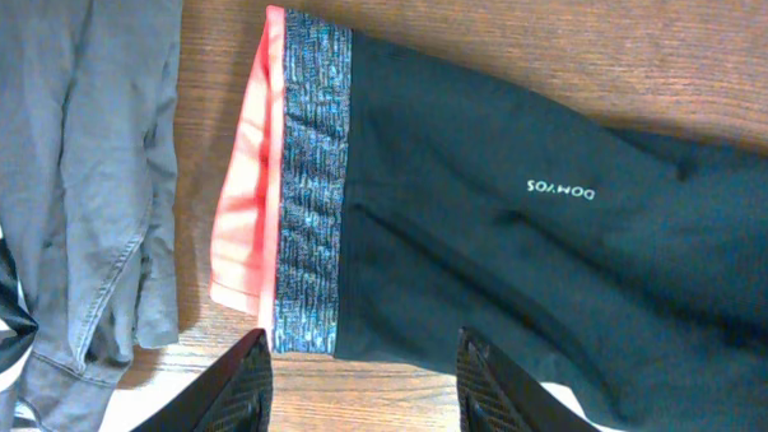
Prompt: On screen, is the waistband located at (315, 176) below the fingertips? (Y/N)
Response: N

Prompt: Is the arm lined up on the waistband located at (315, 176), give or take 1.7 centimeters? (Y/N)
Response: N

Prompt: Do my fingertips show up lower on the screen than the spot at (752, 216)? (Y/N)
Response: Y

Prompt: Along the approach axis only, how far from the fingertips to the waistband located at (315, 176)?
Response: 15.7 centimeters

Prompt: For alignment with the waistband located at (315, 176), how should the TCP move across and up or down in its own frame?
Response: 3.0 centimeters left, then 2.2 centimeters down

